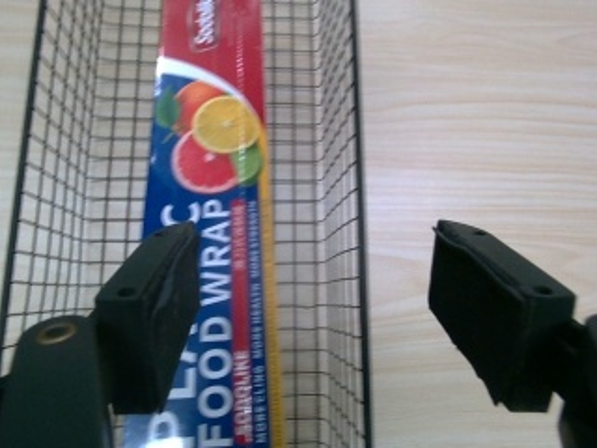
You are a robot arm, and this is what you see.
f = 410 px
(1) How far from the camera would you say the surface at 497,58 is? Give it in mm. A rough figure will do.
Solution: 300
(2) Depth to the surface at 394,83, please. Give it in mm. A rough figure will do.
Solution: 283
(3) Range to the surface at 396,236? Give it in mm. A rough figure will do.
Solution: 263
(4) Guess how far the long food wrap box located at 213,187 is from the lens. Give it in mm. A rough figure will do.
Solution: 157
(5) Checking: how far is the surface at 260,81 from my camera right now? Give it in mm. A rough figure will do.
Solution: 183
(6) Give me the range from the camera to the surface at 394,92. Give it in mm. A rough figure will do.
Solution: 282
